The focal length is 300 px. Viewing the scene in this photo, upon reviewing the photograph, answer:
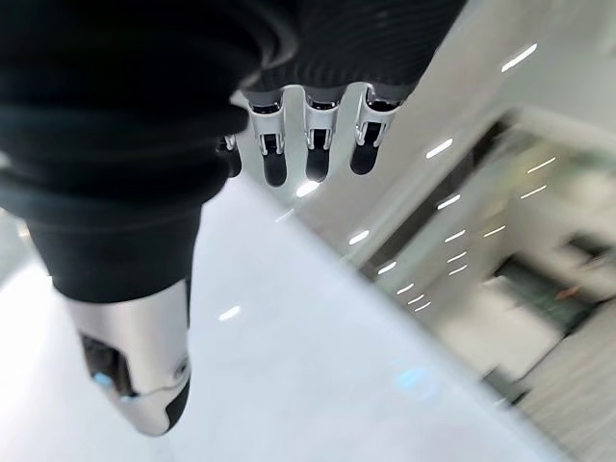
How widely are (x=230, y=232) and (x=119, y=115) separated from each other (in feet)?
2.433

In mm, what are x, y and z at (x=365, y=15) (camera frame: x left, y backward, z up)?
(-18, -75, 57)

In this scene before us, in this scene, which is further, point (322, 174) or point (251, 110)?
point (322, 174)

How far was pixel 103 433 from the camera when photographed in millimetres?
622

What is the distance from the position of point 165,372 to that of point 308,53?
3.97 inches

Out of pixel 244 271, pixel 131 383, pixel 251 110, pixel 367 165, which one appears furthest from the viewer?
pixel 244 271

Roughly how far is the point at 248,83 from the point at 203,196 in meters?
0.029

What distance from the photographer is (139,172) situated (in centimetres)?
6.1

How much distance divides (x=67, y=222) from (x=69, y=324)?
871 millimetres

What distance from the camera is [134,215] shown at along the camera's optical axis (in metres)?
0.063

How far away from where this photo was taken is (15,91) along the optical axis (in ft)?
0.161

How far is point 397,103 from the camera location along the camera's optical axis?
0.124 m

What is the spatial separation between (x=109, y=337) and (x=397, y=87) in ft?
0.381

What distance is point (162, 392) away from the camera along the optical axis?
0.091m

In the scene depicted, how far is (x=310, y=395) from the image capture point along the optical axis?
58.8 cm

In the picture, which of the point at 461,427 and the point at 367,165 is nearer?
the point at 367,165

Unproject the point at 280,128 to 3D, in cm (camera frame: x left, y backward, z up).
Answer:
(0.7, -16.0, 6.2)

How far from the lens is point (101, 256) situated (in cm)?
6.7

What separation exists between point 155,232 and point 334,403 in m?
0.593

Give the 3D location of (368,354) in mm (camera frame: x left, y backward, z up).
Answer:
(-143, -586, -209)

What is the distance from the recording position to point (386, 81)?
0.102 metres

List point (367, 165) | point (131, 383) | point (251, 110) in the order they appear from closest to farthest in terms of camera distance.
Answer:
point (131, 383) → point (251, 110) → point (367, 165)

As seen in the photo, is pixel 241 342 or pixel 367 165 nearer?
pixel 367 165
